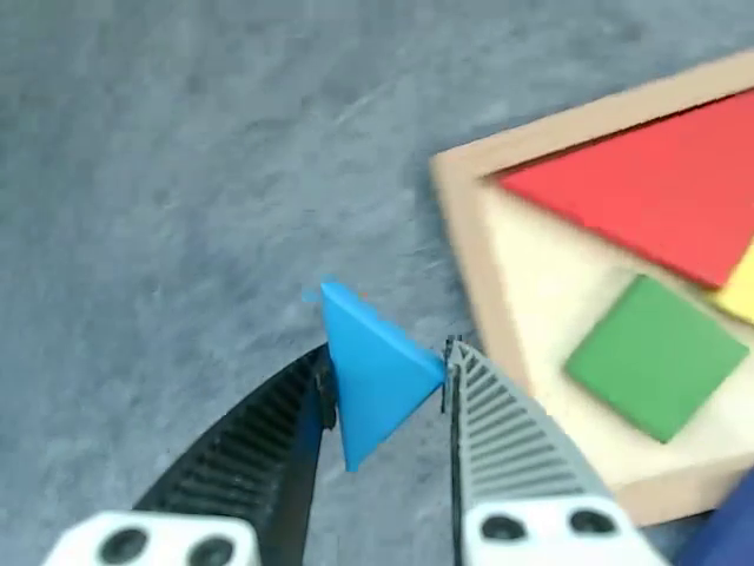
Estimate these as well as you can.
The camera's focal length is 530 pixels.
Let's figure out how wide the green square is.
a. 3.5 cm
b. 6.4 cm

a

the depth at the green square?
a. 61.4 cm
b. 7.3 cm
c. 14.9 cm
d. 30.2 cm

c

